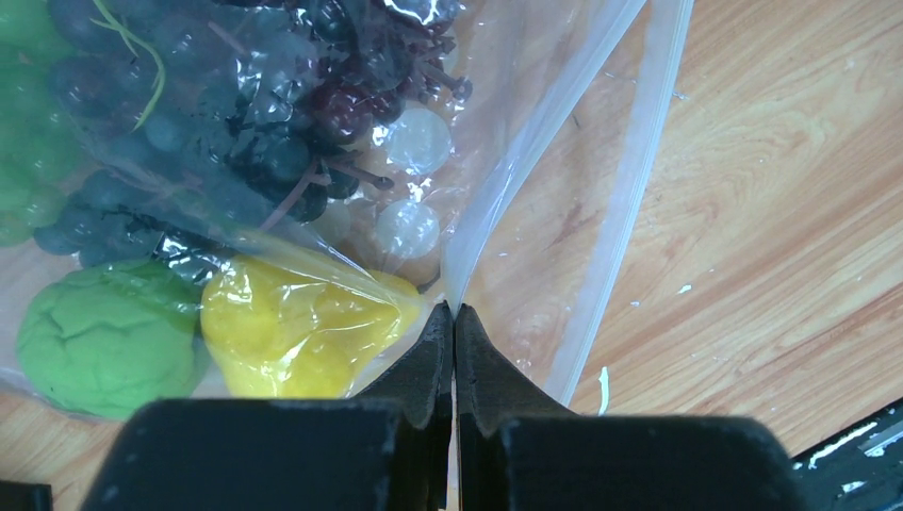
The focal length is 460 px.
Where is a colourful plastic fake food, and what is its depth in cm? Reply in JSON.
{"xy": [299, 324], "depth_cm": 17.8}
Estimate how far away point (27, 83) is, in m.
0.16
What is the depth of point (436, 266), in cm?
22.3
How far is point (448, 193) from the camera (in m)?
0.21
